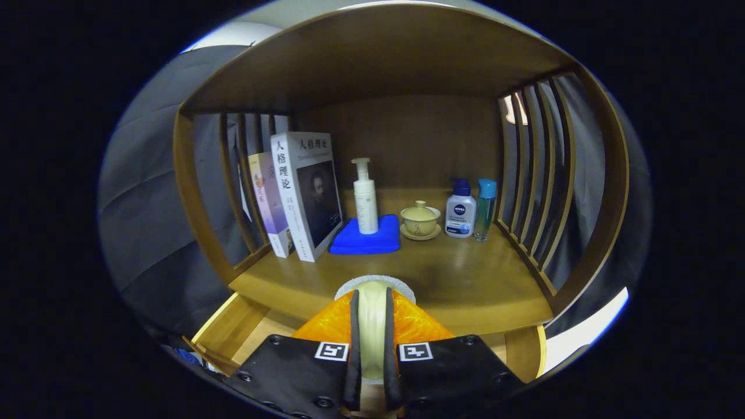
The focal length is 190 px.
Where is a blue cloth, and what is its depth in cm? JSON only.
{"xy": [353, 243], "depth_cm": 36.4}
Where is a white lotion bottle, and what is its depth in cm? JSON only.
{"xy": [365, 202], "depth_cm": 38.6}
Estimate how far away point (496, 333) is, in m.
0.151
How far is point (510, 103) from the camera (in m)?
0.251
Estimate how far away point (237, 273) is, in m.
0.286
